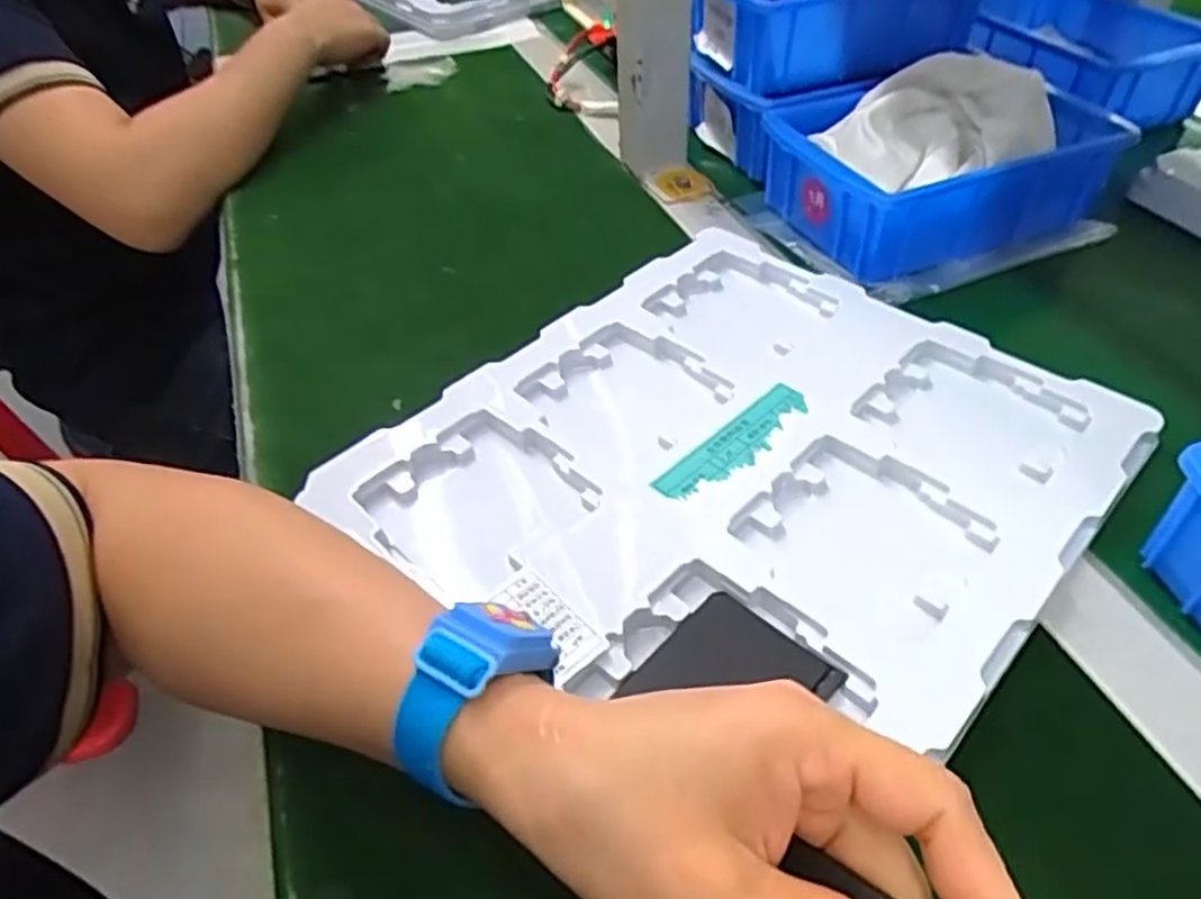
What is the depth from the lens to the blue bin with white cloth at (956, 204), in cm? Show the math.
Edge pixels: (775, 212), (1117, 115)
Actual span across the line of sight ≈ 23.5 cm
Span in pixels = √((1117 - 775)² + (212 - 115)²) = 355 px
Focal length ≈ 780 px
Depth = focal length × actual span / span in pixels = 780 × 23.5 / 355 = 51.6 cm
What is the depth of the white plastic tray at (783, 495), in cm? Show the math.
Edge pixels: (316, 467), (966, 731)
Actual span across the line of sight ≈ 33.9 cm
Span in pixels = √((966 - 316)² + (731 - 467)²) = 702 px
Depth = focal length × actual span / span in pixels = 780 × 33.9 / 702 = 37.7 cm
